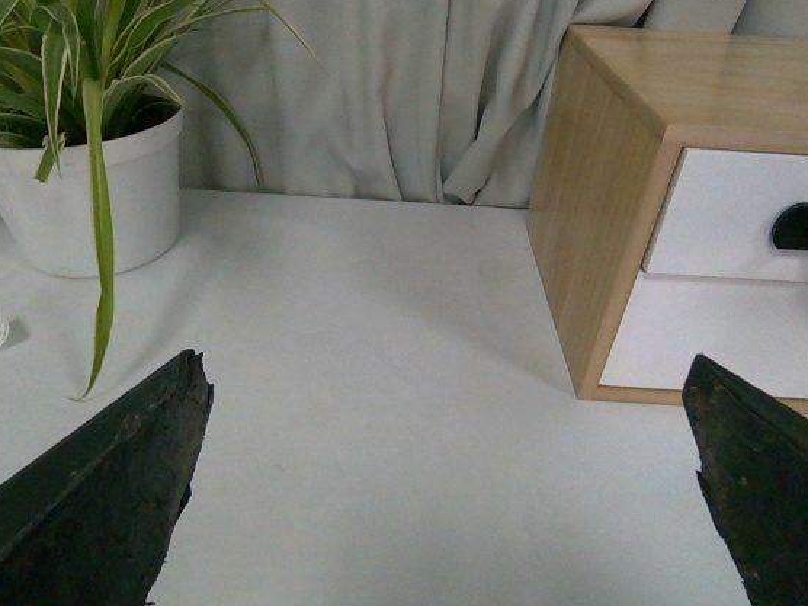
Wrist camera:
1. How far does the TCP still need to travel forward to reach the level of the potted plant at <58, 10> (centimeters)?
26.2 cm
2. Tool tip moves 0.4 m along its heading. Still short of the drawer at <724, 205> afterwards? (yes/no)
no
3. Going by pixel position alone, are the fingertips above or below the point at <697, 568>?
above
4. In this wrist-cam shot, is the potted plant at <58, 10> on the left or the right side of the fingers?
left
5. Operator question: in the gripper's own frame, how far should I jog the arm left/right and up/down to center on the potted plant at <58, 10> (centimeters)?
left 18.6 cm; up 3.3 cm
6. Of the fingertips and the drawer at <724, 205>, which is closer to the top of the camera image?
the drawer at <724, 205>
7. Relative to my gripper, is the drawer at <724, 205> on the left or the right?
right
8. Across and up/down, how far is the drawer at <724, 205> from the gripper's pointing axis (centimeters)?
right 18.1 cm; down 6.3 cm
